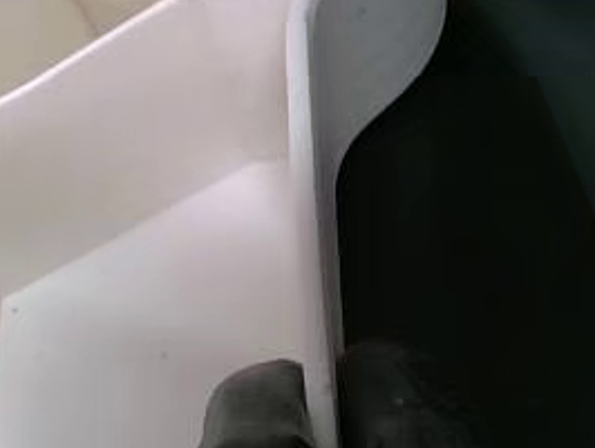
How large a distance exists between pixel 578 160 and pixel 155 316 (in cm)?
7.1

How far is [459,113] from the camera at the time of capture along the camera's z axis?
152 millimetres

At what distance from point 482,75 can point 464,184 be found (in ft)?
0.073

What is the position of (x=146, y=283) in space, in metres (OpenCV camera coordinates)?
(-0.026, 0.010, 0.154)

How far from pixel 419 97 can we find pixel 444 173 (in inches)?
0.61

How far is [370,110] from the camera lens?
14.6cm

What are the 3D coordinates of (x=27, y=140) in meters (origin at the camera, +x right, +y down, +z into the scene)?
(-0.043, -0.013, 0.143)

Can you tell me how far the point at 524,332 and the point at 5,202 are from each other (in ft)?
0.279

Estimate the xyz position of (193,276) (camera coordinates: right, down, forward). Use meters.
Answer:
(-0.018, 0.009, 0.152)

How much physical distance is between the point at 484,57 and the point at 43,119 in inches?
2.89

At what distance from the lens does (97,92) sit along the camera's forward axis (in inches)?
5.56

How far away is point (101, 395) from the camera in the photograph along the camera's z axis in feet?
0.470

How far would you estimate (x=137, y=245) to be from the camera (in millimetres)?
158

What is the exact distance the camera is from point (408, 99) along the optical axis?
0.155 metres

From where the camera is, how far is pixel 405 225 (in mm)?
142

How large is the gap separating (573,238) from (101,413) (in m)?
0.077

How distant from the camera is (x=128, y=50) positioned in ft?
0.451

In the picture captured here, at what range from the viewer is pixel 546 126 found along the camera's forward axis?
149 mm
